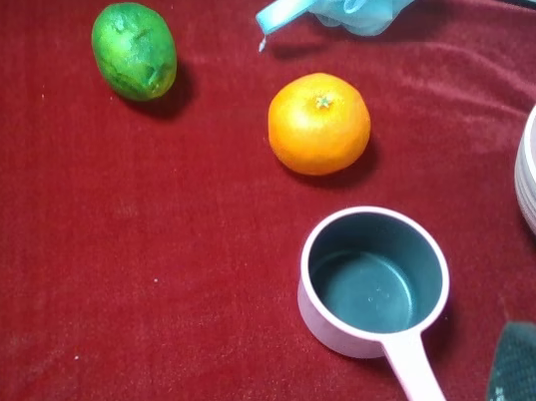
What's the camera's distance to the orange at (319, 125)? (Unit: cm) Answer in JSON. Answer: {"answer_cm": 41.9}
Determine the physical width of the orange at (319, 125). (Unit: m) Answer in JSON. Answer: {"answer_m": 0.071}
